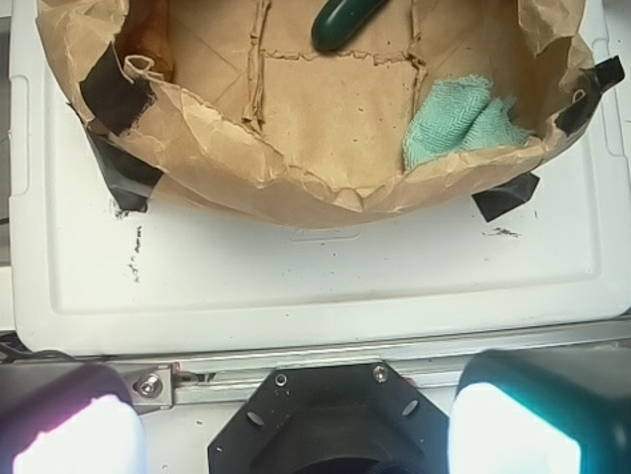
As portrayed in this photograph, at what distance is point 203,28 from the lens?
0.283 metres

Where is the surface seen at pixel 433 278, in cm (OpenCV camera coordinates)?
(7.6, 2.7, 28.9)

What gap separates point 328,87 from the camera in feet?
0.946

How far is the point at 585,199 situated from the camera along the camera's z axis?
0.986 ft

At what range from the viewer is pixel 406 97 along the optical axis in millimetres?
291

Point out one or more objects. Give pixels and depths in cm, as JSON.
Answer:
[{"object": "plastic pickle", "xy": [354, 7], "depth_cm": 27.7}]

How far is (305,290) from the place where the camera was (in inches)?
11.10

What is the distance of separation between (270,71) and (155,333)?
18.6 cm

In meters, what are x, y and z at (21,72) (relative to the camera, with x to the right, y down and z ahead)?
(-0.199, -0.113, 0.275)

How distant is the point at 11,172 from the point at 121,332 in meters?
0.131

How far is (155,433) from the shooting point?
0.269m

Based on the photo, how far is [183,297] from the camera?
0.276 m

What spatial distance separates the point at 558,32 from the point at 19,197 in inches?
12.62

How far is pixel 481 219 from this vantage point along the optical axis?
0.293 metres

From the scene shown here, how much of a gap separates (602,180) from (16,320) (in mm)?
403
